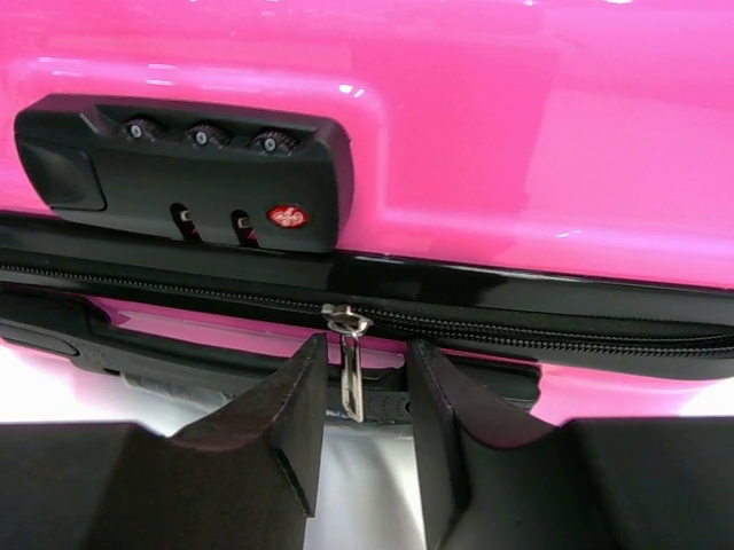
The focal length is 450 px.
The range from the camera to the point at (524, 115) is 0.098 meters.
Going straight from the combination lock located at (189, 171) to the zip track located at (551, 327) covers 0.109 meters.
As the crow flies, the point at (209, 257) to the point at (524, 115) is 0.094 meters.
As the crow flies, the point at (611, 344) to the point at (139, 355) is 0.163 meters.
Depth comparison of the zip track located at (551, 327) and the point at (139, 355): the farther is the point at (139, 355).
